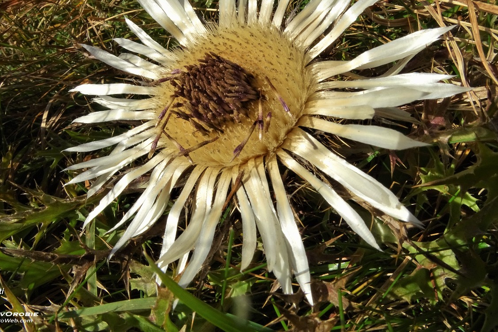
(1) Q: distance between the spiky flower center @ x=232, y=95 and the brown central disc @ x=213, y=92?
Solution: 0.5 cm
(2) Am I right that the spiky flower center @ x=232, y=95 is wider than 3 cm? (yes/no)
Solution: yes
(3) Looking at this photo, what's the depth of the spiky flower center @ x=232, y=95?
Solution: 12.7 cm
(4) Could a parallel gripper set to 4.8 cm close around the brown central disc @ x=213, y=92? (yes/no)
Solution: yes
